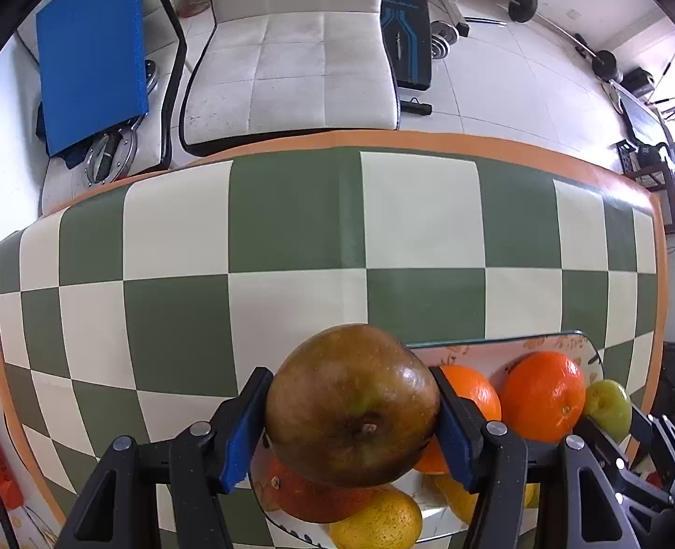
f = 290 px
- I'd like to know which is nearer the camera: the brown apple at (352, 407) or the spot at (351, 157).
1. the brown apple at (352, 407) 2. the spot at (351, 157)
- 1. the brown apple at (352, 407)
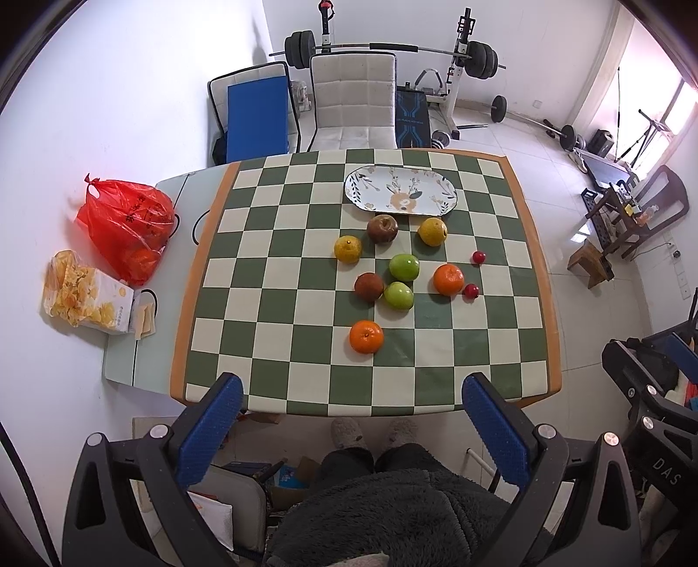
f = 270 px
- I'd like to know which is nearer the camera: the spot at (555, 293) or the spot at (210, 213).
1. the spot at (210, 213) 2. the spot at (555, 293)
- 1. the spot at (210, 213)
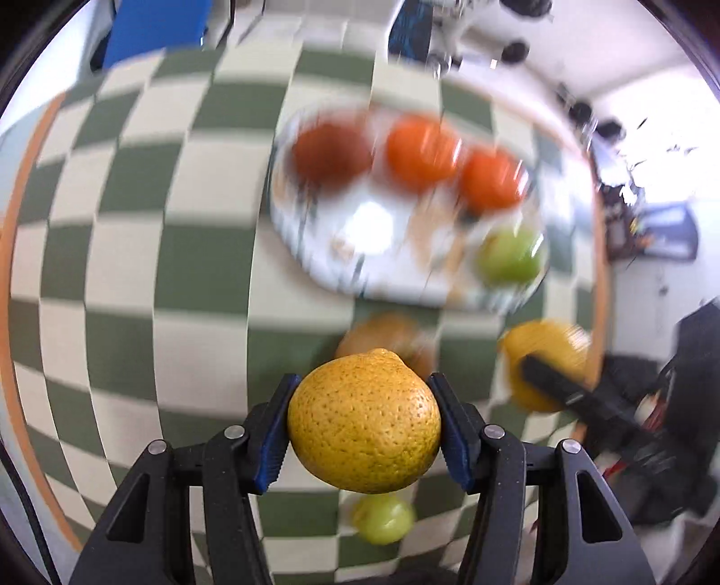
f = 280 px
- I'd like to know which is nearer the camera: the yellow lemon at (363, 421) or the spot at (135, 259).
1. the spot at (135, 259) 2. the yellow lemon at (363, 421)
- 2. the yellow lemon at (363, 421)
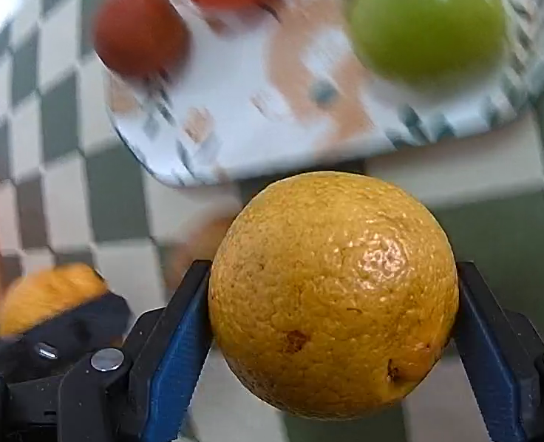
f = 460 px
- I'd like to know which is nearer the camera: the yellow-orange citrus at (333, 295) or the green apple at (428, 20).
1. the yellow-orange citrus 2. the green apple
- 1. the yellow-orange citrus
